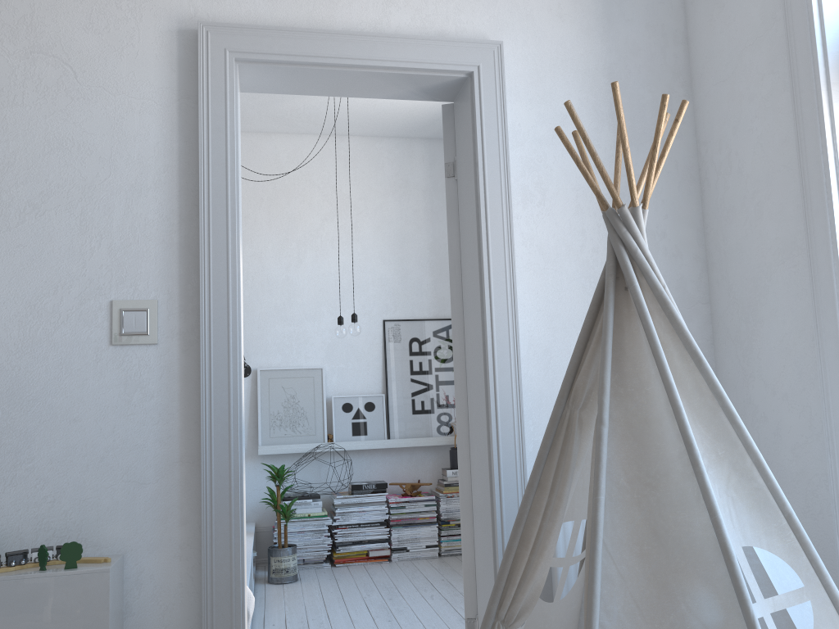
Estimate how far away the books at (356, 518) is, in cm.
474.6
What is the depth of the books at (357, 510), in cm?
475.3
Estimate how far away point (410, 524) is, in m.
4.805
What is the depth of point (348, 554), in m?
4.655
